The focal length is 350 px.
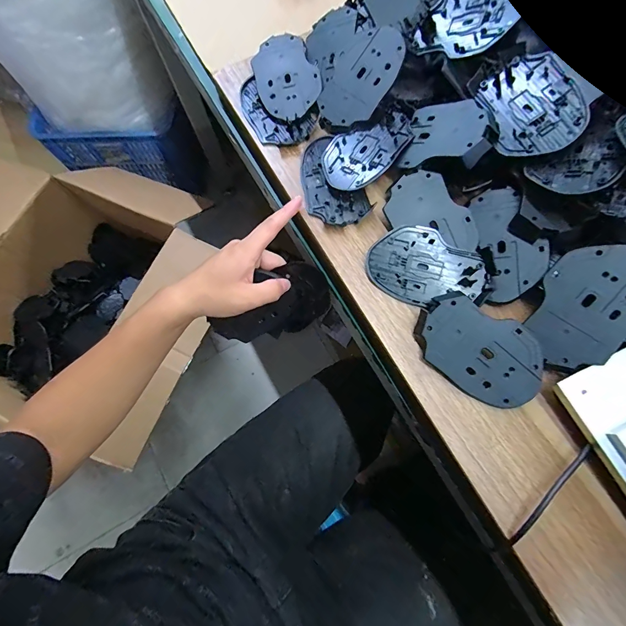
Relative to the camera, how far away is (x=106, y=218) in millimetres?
1010

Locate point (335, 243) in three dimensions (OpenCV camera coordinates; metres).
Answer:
(0.024, -0.072, 0.365)

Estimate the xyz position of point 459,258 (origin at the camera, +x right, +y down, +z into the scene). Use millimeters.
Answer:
(143, -53, 339)

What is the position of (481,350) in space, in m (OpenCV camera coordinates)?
(0.150, 0.033, 0.309)

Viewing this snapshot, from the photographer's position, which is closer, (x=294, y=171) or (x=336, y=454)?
(x=294, y=171)

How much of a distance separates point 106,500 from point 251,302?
0.969m

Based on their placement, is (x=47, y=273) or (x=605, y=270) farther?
(x=47, y=273)

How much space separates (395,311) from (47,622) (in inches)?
13.83

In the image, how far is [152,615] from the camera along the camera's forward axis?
33.0 centimetres

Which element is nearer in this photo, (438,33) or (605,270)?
(605,270)

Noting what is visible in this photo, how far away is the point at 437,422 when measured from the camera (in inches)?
12.20

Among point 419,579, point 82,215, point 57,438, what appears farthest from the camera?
point 82,215

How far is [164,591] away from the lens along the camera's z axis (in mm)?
357

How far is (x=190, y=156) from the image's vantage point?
1135 millimetres

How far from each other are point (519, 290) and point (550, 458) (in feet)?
0.481

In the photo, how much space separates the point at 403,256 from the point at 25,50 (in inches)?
40.36

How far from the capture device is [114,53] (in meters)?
0.842

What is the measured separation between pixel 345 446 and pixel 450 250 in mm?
342

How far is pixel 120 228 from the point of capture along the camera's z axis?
3.438ft

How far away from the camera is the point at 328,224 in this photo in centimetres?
37.0

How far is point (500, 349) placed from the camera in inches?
12.06

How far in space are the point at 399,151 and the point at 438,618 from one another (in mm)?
575

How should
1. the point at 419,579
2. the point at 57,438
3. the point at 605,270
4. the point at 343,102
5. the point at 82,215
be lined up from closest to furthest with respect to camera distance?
1. the point at 605,270
2. the point at 57,438
3. the point at 343,102
4. the point at 419,579
5. the point at 82,215
